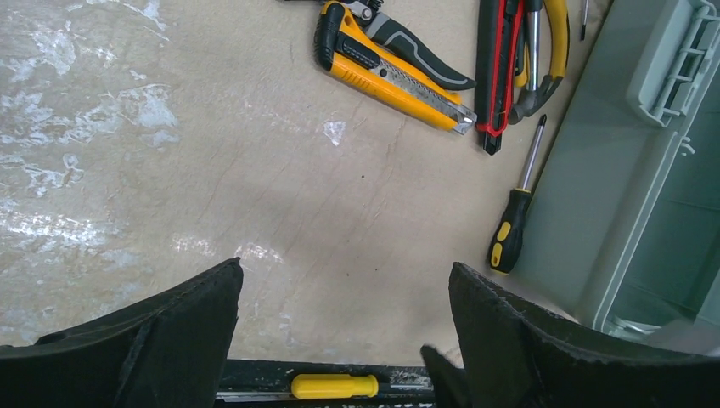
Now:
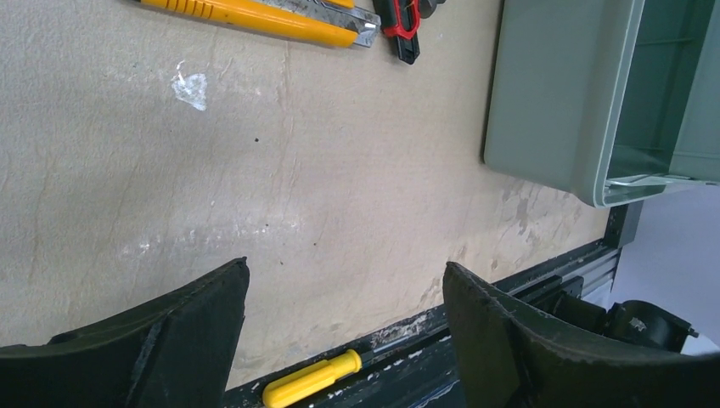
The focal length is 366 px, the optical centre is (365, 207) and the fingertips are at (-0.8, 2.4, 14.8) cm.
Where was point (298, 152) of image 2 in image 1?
[387, 194]
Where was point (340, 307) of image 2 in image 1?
[378, 331]
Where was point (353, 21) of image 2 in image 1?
[456, 114]
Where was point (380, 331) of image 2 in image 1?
[401, 371]
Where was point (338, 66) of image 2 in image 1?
[436, 142]
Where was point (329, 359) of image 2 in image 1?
[353, 375]
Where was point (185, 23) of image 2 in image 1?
[346, 88]
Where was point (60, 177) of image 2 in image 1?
[241, 162]
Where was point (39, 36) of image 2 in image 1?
[267, 78]
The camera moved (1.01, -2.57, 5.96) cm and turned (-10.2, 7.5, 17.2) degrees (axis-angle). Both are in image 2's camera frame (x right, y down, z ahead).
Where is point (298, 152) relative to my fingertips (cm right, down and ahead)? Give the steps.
In image 1: (387, 194)
Lens distortion: small
With the camera's turn undone = (387, 194) rotated by (10.2, -7.5, -17.2) degrees = (325, 130)
Parallax in x = 325 - 298 = 27 px
Pixels from centre = 325 - 365 = -40 px
Depth = (focal length · move right - pixels from centre · move ahead) / parallax = (366 · 1.01 - (-40) · 5.96) / 27 = (369.66 - (-238.4)) / 27 = 608.06 / 27 = 22.5 cm
Right of the camera = (x - centre x) · depth / focal length = (298 - 365) · 22.5 / 366 = -4.1 cm
Down from the camera = (y - centre y) · depth / focal length = (152 - 207) · 22.5 / 366 = -3.4 cm
Offset = (right, down, depth) - fingertips = (-4.1, -3.4, 22.5) - (-0.8, 2.4, 14.8) = (-3.3, -5.8, 7.7) cm
If I closed now, would that point be between the fingertips? no
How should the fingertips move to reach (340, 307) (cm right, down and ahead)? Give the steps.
In image 1: (378, 331)
Lens distortion: small
With the camera's turn undone = (378, 331) rotated by (10.2, -7.5, -17.2) degrees = (356, 261)
Parallax in y = 261 - 307 = -46 px
Pixels from centre = 261 - 207 = 54 px
Depth = (focal length · move down - pixels from centre · move ahead) / parallax = (366 · (-2.57) - 54 · 5.96) / (-46) = (-940.62 - 321.84) / (-46) = -1262.46 / (-46) = 27.4 cm
Right of the camera = (x - centre x) · depth / focal length = (340 - 365) · 27.4 / 366 = -1.9 cm
Down from the camera = (y - centre y) · depth / focal length = (307 - 207) · 27.4 / 366 = 7.5 cm
Offset = (right, down, depth) - fingertips = (-1.9, 7.5, 27.4) - (-0.8, 2.4, 14.8) = (-1.1, 5.1, 12.6) cm
If I closed now, would that point be between the fingertips? no
